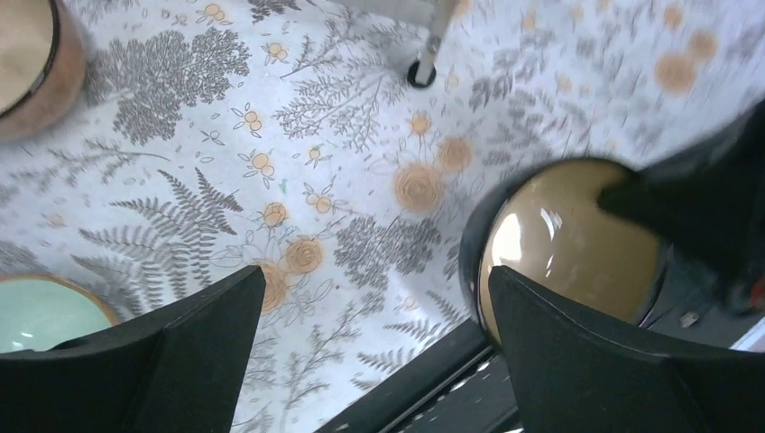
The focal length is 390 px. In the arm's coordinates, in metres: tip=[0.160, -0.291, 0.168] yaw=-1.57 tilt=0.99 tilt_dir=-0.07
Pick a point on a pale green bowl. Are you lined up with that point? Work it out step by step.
Pale green bowl: at (36, 311)
Spot straight below the gripper: (360, 267)
Offset right in the picture ≈ -0.197 m
Offset up in the picture ≈ -0.027 m
Picture right, in the arm's axes = (cos(yaw), sin(yaw)) = (cos(-1.57), sin(-1.57)) = (0.001, -1.000)
Picture up, in the arm's axes = (-sin(yaw), cos(yaw)) = (1.000, 0.001)
Move = offset right * picture right + offset up * picture up = -0.197 * (0.001, -1.000) + (-0.027) * (1.000, 0.001) = (-0.027, 0.197) m
Goal = tip + move = (0.160, -0.291) + (-0.027, 0.197) = (0.133, -0.094) m
Length of the move = sqrt((-0.027)^2 + 0.197^2) = 0.199 m
Lined up (within 0.02 m)? 0.199 >= 0.02, so no
